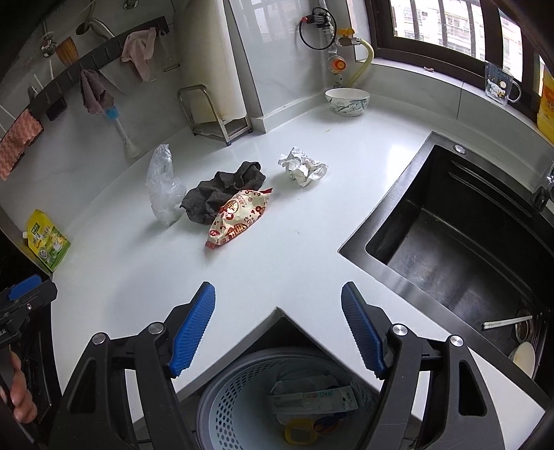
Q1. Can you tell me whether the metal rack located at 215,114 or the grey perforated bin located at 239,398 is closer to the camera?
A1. the grey perforated bin

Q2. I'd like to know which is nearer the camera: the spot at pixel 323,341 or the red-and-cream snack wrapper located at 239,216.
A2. the spot at pixel 323,341

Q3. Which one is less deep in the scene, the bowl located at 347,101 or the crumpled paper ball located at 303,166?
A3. the crumpled paper ball

